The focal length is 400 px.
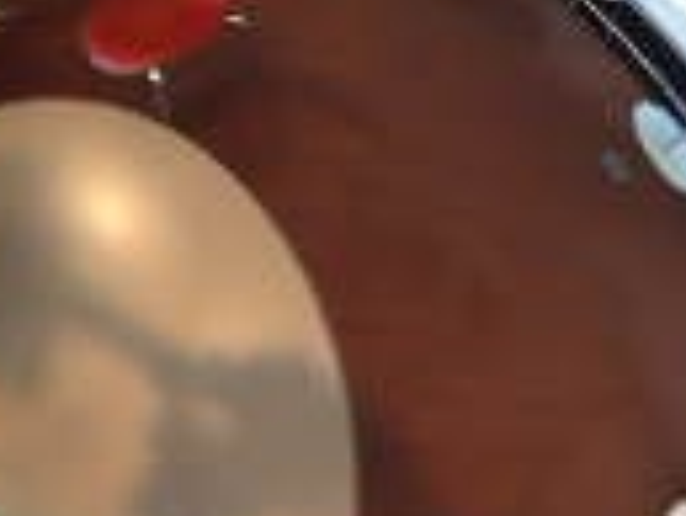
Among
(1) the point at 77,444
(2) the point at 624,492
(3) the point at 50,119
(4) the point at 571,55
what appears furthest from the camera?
(4) the point at 571,55

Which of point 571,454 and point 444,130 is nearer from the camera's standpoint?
point 571,454

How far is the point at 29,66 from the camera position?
1.414m

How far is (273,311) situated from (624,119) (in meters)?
2.240

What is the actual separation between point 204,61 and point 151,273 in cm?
146.0

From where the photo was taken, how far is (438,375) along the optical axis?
1161 mm

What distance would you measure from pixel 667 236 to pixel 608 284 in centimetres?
53.0

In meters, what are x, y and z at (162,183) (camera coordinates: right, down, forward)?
(-0.198, -0.085, 0.416)

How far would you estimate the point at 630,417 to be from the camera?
3.870ft

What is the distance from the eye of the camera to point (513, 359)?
3.977 ft

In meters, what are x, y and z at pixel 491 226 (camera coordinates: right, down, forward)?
(0.537, -0.122, 1.392)

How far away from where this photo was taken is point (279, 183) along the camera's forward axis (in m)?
1.334

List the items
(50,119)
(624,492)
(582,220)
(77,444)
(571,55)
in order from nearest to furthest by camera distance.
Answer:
(77,444) → (50,119) → (624,492) → (582,220) → (571,55)

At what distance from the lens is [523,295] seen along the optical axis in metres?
1.306

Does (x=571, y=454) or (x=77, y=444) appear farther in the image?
(x=571, y=454)

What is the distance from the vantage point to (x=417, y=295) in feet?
4.106

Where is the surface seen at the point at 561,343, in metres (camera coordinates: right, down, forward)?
(0.760, 0.283, 1.255)

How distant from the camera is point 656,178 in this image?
5.447 feet

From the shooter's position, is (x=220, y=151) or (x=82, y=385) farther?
(x=220, y=151)

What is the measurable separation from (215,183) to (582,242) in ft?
4.851

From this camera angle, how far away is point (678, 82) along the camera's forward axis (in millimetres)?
1833

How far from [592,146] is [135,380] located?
6.549 feet

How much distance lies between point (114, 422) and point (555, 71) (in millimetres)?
2293
